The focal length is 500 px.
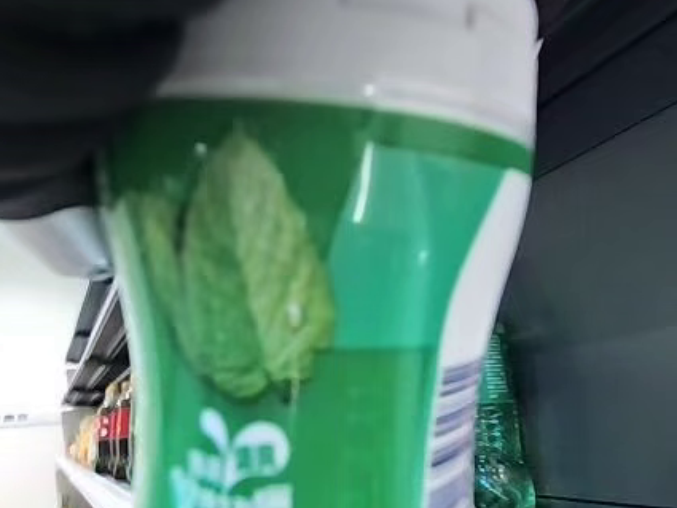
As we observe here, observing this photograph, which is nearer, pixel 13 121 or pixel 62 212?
pixel 13 121

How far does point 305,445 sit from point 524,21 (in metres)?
0.06

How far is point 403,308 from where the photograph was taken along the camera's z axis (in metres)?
0.06

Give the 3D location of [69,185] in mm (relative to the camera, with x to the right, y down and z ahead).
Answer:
(-37, -9, 70)

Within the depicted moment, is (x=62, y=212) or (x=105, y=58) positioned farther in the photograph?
(x=62, y=212)

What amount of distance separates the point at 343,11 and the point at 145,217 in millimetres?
33

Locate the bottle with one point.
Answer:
[313, 395]

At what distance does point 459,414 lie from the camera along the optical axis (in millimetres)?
72

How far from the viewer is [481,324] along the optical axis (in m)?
0.07

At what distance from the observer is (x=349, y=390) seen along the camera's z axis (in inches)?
2.37

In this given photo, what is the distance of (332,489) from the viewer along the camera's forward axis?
2.37 inches

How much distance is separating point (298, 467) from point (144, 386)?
0.076 feet

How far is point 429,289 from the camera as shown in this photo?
0.06 metres

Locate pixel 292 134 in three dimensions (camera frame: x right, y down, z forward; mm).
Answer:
(-5, -13, 57)

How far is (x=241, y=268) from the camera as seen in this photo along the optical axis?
5.8 cm

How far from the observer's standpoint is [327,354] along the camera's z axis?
0.194 ft
